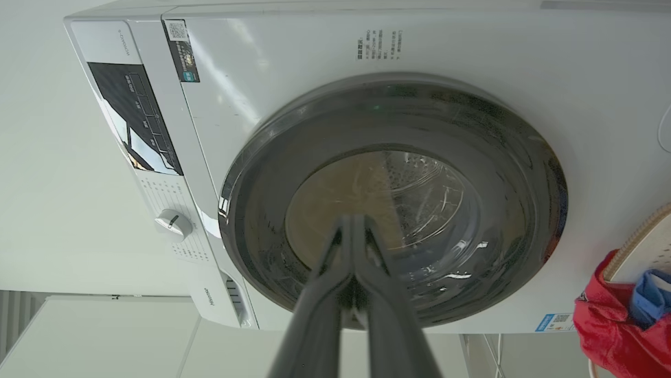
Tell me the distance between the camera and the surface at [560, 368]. Roughly 32.3 in.
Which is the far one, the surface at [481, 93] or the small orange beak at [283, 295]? I can't see the small orange beak here.
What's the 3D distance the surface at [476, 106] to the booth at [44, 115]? I don't see any booth in this image.
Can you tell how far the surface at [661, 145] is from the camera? 16.4 in.
